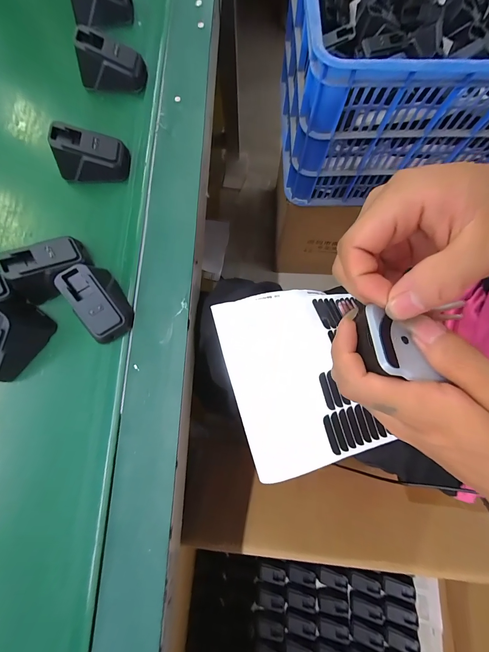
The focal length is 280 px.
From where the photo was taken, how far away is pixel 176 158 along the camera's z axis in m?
0.32

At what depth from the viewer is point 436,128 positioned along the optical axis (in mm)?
477

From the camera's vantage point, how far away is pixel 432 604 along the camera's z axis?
65.2cm

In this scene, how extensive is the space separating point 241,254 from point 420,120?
2.537 ft

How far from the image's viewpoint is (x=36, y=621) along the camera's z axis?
4.451 feet

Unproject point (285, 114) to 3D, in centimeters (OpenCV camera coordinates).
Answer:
(9.9, -51.8, 69.6)

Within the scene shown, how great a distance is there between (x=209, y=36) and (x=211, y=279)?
711 millimetres

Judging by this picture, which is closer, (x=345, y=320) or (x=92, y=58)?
(x=345, y=320)

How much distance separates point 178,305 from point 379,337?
180 mm

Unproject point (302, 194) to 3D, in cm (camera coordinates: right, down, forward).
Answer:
(13.0, -29.5, 64.0)

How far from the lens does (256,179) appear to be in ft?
3.66

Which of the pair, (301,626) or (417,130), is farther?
(301,626)

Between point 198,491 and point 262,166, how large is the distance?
1106 mm

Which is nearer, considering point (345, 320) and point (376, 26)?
point (345, 320)

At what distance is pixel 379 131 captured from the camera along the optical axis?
0.47 m

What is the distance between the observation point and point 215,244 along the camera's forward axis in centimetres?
97.6

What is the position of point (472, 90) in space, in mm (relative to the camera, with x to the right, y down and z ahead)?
(333, -343, 415)

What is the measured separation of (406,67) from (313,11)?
0.494 feet

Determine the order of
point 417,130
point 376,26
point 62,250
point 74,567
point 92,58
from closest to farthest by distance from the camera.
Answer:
point 62,250 < point 92,58 < point 376,26 < point 417,130 < point 74,567

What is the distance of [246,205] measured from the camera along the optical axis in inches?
44.53

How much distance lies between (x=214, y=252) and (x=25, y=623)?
192.9cm

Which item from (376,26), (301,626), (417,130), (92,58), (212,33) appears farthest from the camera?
(301,626)

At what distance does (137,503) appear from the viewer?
273mm
